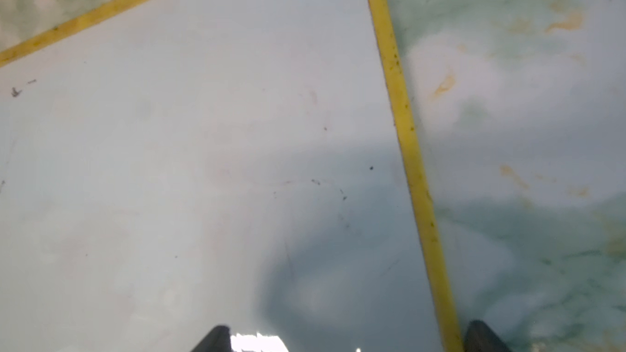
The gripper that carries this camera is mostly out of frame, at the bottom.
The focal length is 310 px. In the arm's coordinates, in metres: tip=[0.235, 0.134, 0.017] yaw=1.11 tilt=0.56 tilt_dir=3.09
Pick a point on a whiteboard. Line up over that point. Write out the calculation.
Whiteboard: at (155, 185)
Where the gripper would land: (346, 325)
Error right in the image ≈ -0.079 m
Error up in the image ≈ 0.044 m
Image right, in the arm's axes = (cos(yaw), sin(yaw)) = (cos(1.11), sin(1.11)) = (0.445, 0.896)
Image up, in the arm's axes = (-sin(yaw), cos(yaw)) = (-0.896, 0.445)
Move = error right · image right + error up · image up = -0.079 · (0.445, 0.896) + 0.044 · (-0.896, 0.445) = (-0.075, -0.051) m
Goal = tip + move = (0.235, 0.134) + (-0.075, -0.051) = (0.160, 0.083) m
Length of the move = √((-0.075)² + (-0.051)²) = 0.091 m
Lined up to begin with (within 0.02 m)? 0.091 ≥ 0.02, so no
